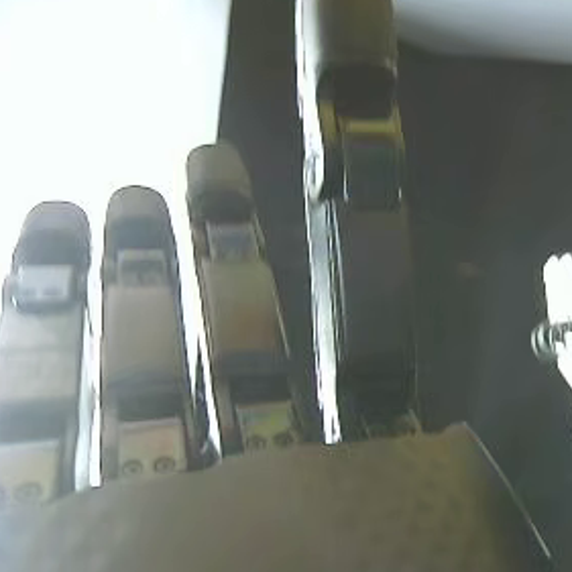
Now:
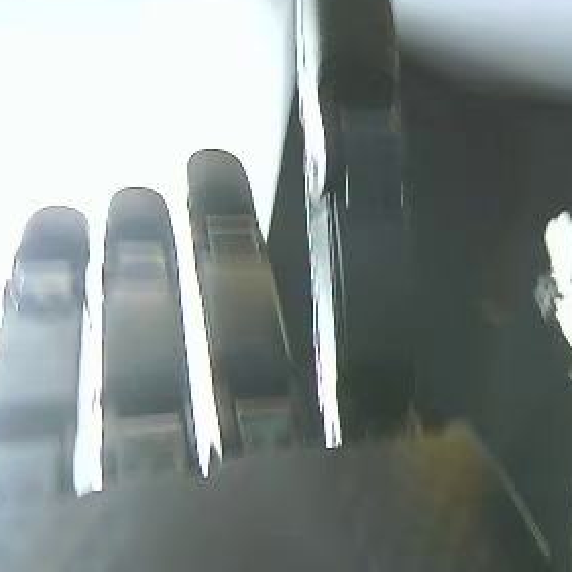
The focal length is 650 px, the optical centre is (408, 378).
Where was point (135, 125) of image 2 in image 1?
[44, 131]
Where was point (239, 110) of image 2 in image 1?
[173, 103]
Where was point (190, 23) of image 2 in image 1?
[103, 0]
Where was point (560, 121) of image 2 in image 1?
[546, 88]
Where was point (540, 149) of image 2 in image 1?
[524, 121]
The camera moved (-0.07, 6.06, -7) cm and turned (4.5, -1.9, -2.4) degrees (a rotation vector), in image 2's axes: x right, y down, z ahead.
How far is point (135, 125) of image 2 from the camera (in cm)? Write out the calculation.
Same point in image 1: (44, 131)
Lens distortion: too large to triangulate
Depth by eye ≈ 48.0 cm
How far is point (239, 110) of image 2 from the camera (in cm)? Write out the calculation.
Same point in image 1: (173, 103)
Lens distortion: small
With the camera's turn undone = (173, 103) rotated by (-4.5, 1.9, 2.4) degrees = (214, 155)
Parallax in y = 155 - 110 = 45 px
Pixels from centre = 155 - 378 = -223 px
Depth = (focal length × move down - pixels from centre × move ahead) / parallax = (650 × 6.06 - (-223) × (-7)) / 45 = (3939 - 1561) / 45 = 2378 / 45 = 52.8 cm
